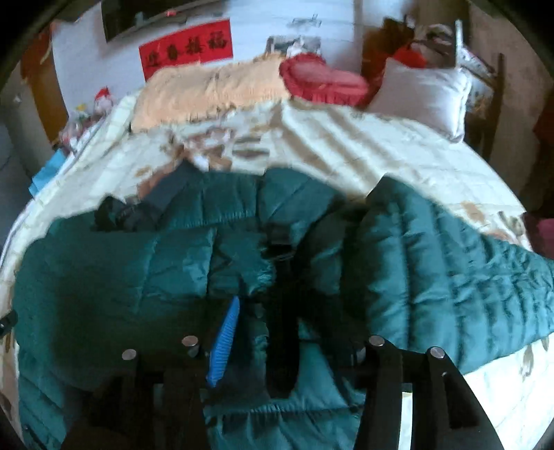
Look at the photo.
the point at (280, 163) depth (centimetres)	29
depth of the point at (288, 131) (centimetres)	34
foreground pick, the point at (339, 219) vs the point at (238, 420)	point at (238, 420)
